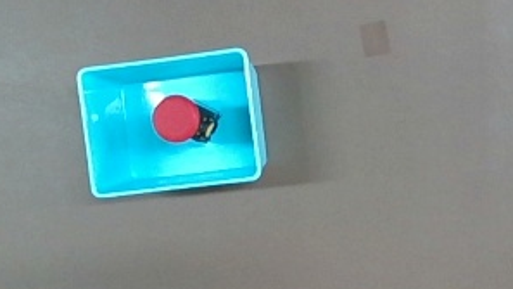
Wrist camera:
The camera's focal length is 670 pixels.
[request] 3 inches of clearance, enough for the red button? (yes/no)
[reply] Yes
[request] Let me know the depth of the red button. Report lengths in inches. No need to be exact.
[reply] Estimated at 21 inches.
